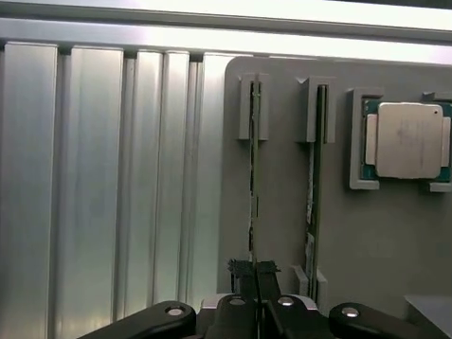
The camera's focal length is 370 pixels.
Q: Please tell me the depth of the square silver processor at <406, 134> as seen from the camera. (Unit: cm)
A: 21.1
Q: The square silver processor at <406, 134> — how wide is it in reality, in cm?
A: 4.7
